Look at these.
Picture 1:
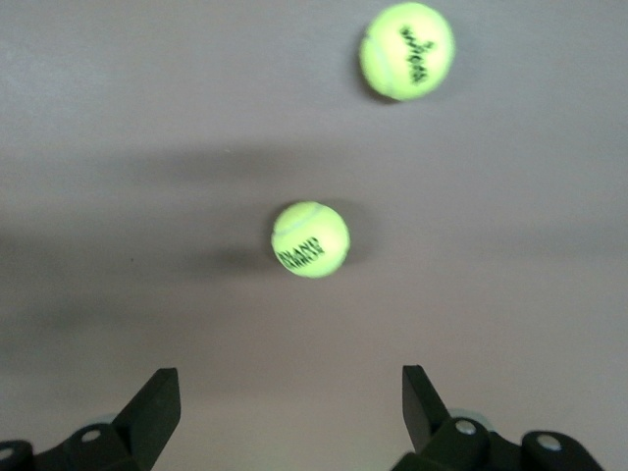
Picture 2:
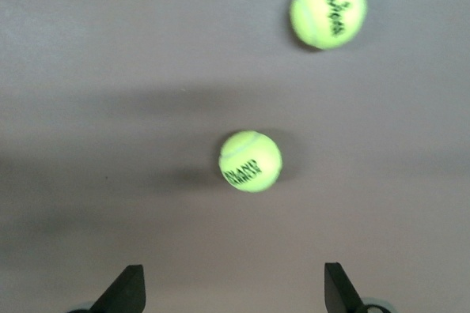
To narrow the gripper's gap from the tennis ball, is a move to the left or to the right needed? Right
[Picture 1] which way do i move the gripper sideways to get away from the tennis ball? Left
